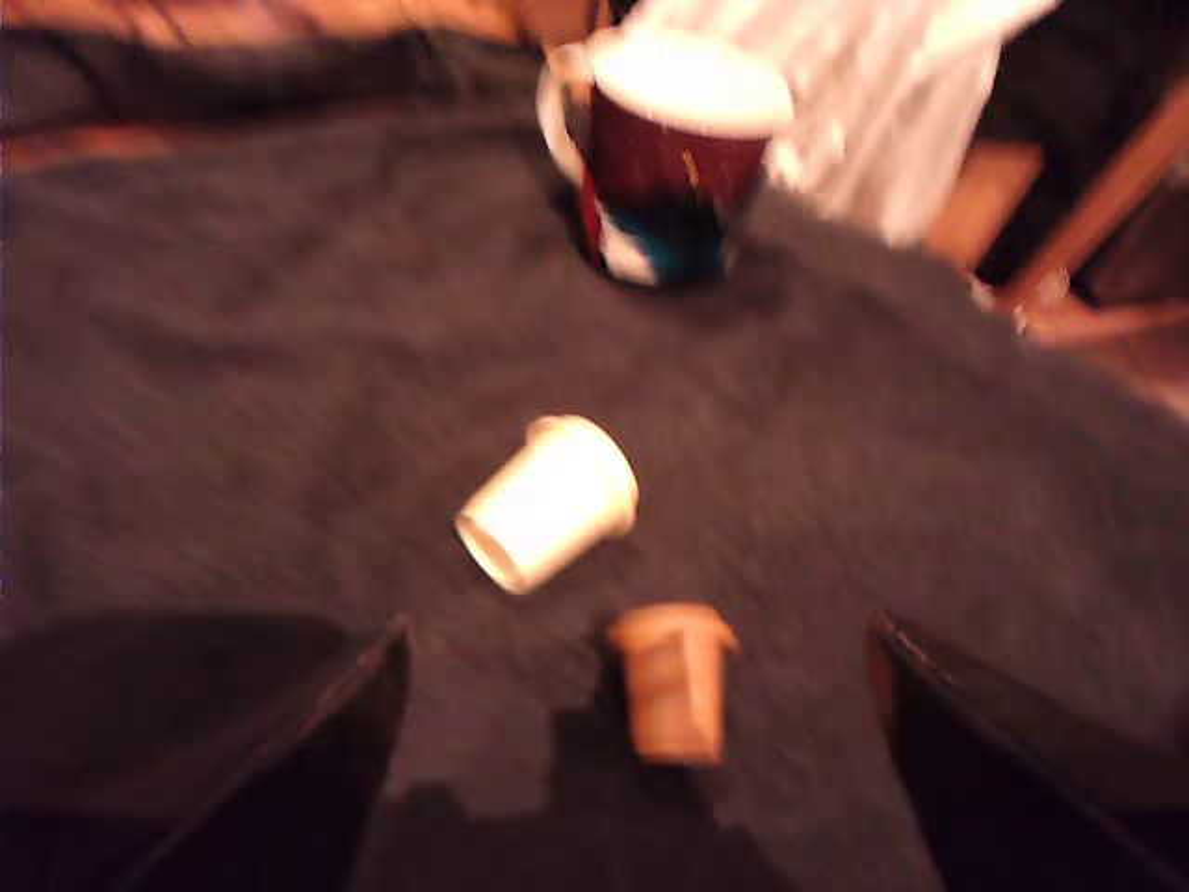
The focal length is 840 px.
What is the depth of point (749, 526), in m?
0.265
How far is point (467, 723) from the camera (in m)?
0.202
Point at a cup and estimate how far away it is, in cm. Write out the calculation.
Position in the image: (563, 493)
Endpoints: (469, 551), (619, 451)
Size in pixels = sqrt((619 - 469)^2 + (551 - 451)^2) = 180 px
Actual size: about 5.1 cm
Depth = focal length * actual size / size in pixels = 840 * 5.1 / 180 = 23.8 cm
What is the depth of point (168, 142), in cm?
37.7
